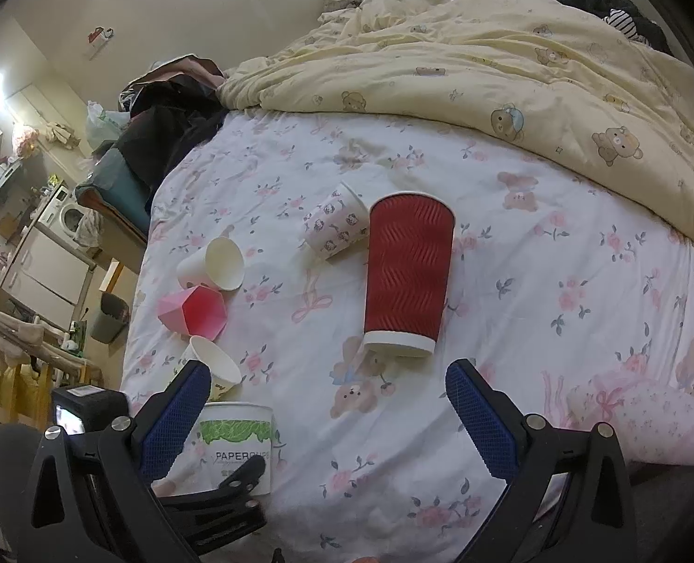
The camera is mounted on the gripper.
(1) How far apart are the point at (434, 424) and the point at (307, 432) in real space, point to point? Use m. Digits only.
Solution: 0.112
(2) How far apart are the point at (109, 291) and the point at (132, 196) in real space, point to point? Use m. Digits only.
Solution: 1.561
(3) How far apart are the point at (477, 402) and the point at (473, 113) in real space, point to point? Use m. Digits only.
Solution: 0.375
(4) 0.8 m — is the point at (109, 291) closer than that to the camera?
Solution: No
